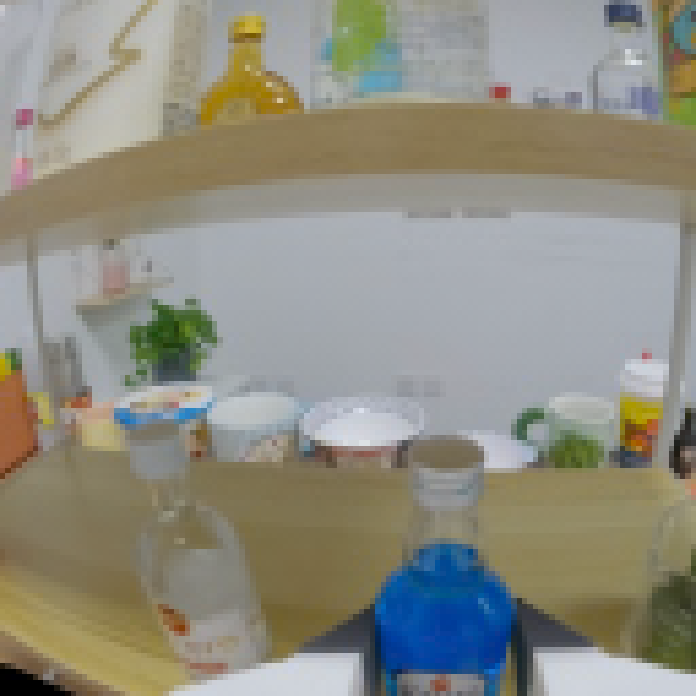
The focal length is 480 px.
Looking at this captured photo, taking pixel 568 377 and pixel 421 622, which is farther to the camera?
pixel 568 377

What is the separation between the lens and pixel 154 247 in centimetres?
173.5

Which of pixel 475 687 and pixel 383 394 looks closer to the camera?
pixel 475 687

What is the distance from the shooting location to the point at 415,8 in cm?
7.1

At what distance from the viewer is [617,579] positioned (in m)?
0.17

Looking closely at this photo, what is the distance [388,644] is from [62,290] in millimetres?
1458

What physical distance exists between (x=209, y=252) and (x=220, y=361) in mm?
502

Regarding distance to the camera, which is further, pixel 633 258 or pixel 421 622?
pixel 633 258

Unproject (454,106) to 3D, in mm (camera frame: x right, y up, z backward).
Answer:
(14, 35, -61)

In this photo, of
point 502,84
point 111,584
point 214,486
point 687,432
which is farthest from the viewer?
point 502,84

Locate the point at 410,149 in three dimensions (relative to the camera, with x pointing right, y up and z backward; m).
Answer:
(0.008, 0.029, -0.064)

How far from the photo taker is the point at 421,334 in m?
1.96

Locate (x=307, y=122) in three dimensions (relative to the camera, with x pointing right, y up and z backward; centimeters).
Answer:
(-0.7, 3.4, -6.6)

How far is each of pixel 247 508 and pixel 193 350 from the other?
47.59 inches

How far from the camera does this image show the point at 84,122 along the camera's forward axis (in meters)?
0.09

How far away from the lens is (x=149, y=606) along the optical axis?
0.18 m

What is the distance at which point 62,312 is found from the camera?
124.4cm

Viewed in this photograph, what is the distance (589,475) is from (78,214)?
0.29 meters

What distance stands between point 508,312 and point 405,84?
1899 mm

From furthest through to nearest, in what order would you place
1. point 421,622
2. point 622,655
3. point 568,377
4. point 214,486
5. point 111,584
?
1. point 568,377
2. point 214,486
3. point 111,584
4. point 622,655
5. point 421,622

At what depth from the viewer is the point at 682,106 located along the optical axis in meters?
0.08

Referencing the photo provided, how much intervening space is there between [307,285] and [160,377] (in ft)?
2.71

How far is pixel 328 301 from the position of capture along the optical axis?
2.01 metres
